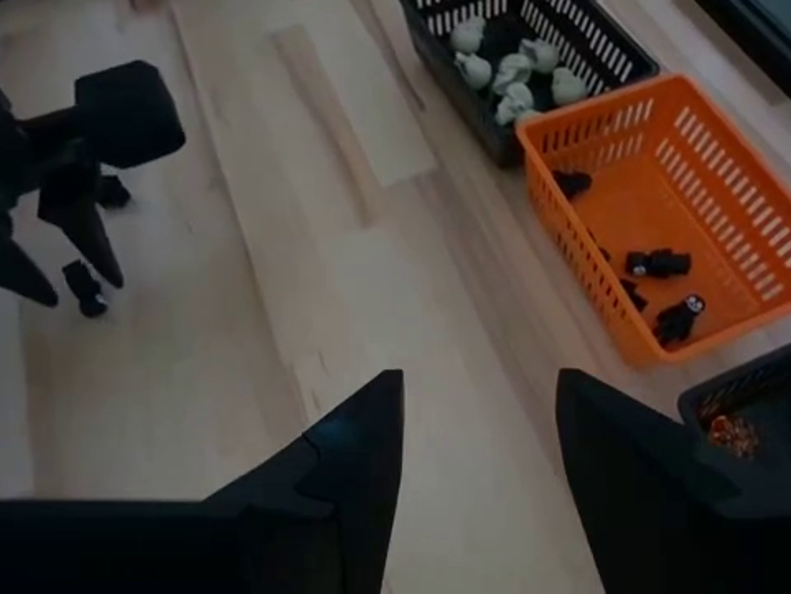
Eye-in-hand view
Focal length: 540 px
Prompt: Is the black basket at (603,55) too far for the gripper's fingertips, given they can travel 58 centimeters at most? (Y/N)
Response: N

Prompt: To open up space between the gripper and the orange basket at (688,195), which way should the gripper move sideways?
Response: left

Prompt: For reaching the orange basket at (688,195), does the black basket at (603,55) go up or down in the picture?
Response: down

